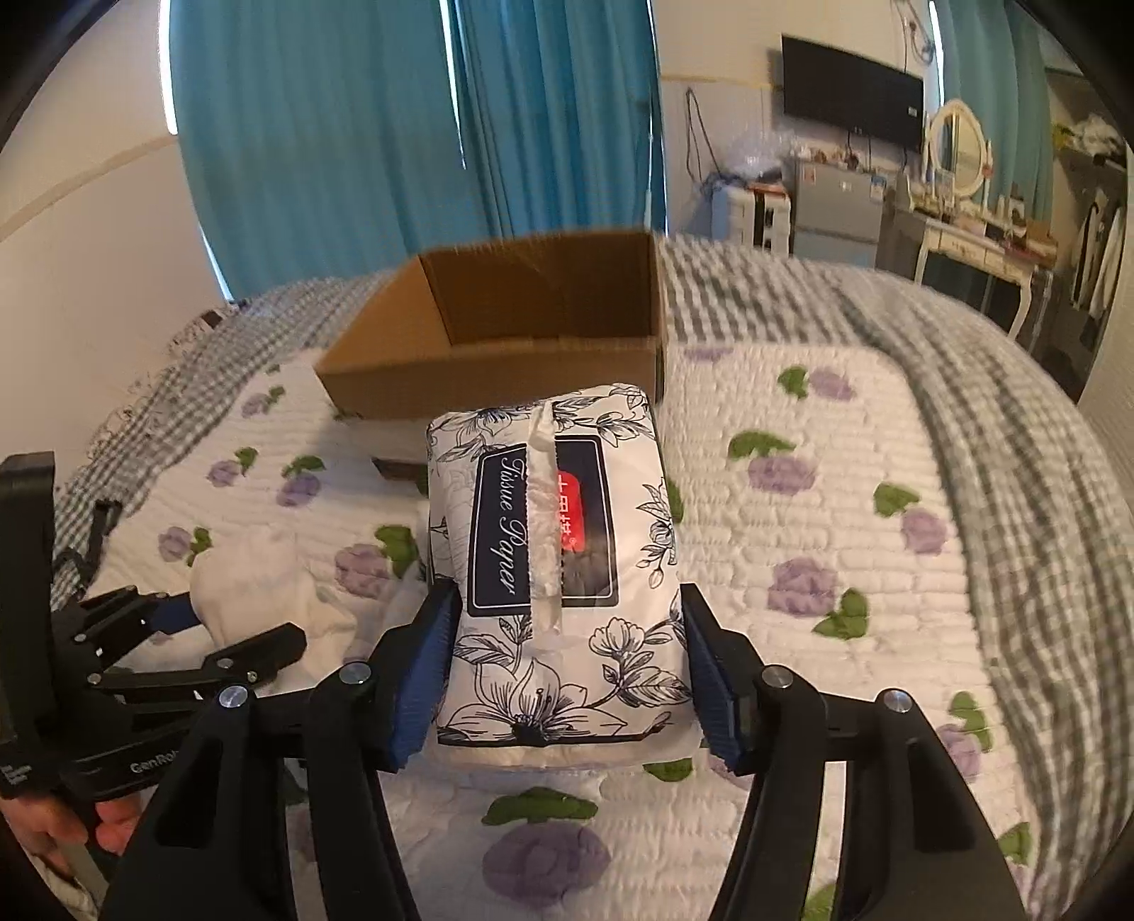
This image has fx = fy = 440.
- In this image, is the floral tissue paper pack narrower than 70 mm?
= Yep
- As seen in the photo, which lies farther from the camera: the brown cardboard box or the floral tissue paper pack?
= brown cardboard box
